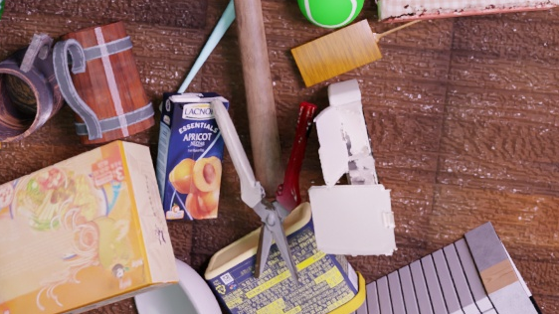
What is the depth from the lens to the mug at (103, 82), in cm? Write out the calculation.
Edges: (83, 29), (119, 139)
Real span across the line of sight: about 11.6 cm
Span in the image = sqrt((119 - 83)^2 + (139 - 29)^2) = 116 px
Focal length: about 910 px
Depth = focal length * real span / span in the image = 910 * 11.6 / 116 = 91.0 cm
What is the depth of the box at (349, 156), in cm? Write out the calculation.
Edges: (332, 83), (360, 256)
Real span across the line of sight: about 16.6 cm
Span in the image = sqrt((360 - 332)^2 + (256 - 83)^2) = 175 px
Depth = focal length * real span / span in the image = 910 * 16.6 / 175 = 86.3 cm
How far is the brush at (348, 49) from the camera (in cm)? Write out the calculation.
Edges: (298, 69), (422, 20)
Real span across the line of sight: about 13.5 cm
Span in the image = sqrt((422 - 298)^2 + (69 - 20)^2) = 133 px
Depth = focal length * real span / span in the image = 910 * 13.5 / 133 = 92.4 cm
